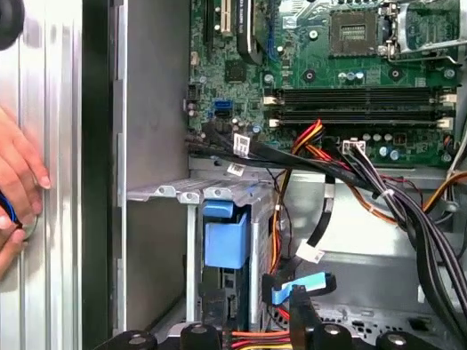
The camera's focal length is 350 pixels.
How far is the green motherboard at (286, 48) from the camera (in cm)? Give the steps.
Actual span ≈ 23.8 cm
Endpoints: (191, 45), (458, 54)
Apparent span = sqrt((458 - 191)^2 + (54 - 45)^2) = 267 px
Distance = focal length * actual span / apparent span = 350 * 23.8 / 267 = 31.2 cm
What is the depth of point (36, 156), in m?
0.420
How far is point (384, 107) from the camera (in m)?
0.310
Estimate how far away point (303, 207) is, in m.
0.351
